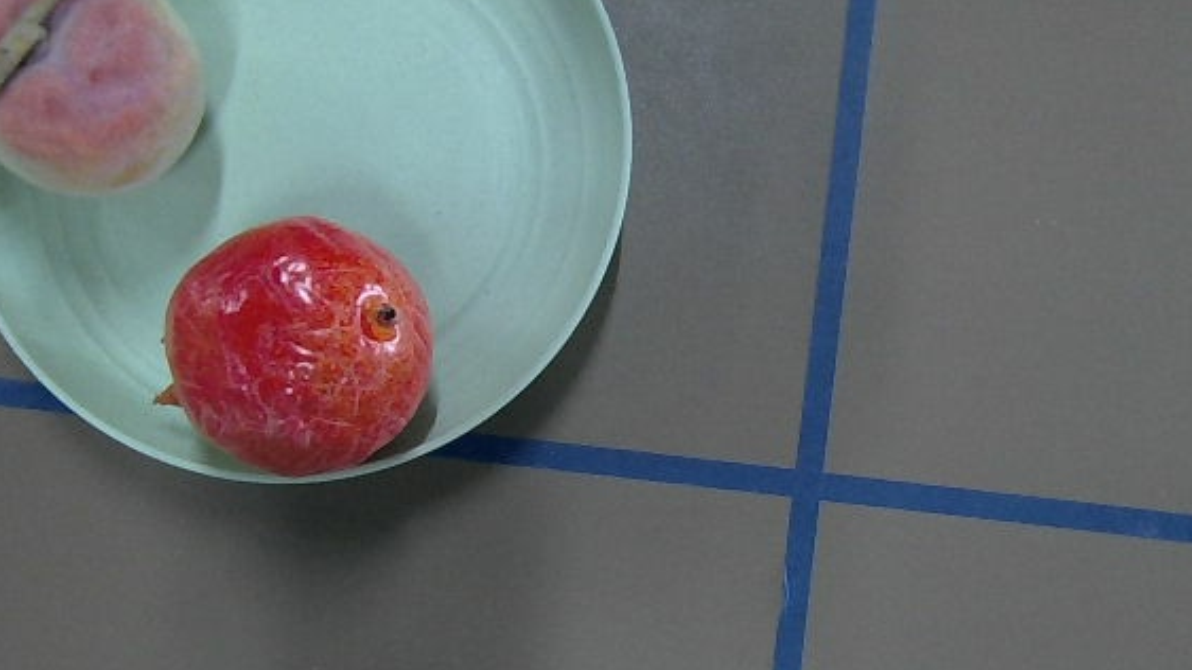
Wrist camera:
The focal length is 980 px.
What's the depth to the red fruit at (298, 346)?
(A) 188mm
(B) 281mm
B
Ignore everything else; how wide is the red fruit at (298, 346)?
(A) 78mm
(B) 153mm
A
